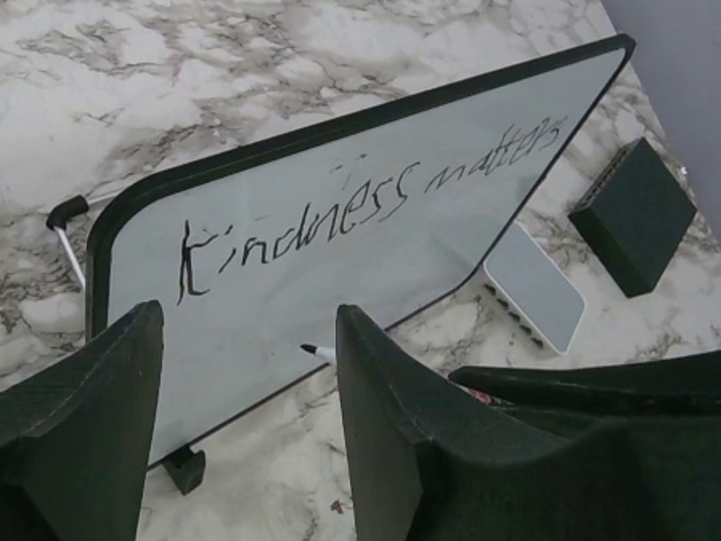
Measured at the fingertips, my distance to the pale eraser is 41 centimeters.
